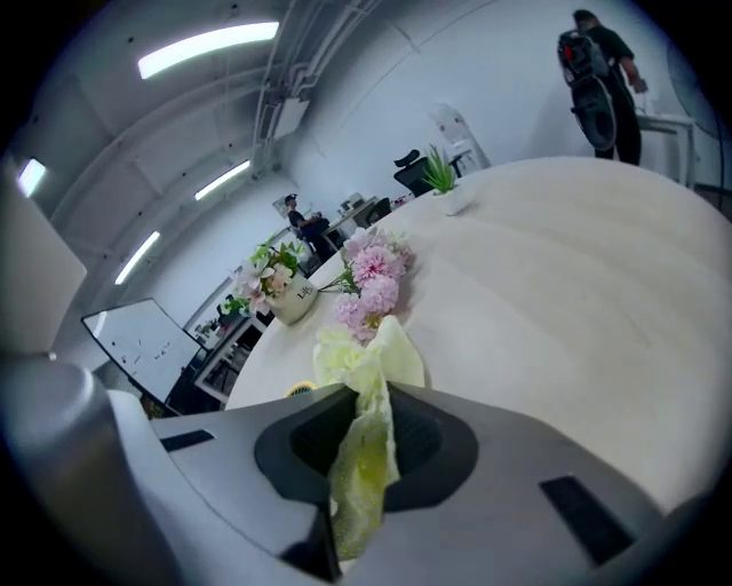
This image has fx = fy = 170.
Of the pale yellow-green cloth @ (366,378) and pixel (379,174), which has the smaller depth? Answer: the pale yellow-green cloth @ (366,378)
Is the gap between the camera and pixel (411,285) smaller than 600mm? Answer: yes
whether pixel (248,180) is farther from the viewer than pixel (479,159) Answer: yes
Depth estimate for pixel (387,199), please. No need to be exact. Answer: about 2567mm
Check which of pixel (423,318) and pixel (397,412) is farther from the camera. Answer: pixel (423,318)
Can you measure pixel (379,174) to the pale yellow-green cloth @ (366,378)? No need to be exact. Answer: about 3431mm
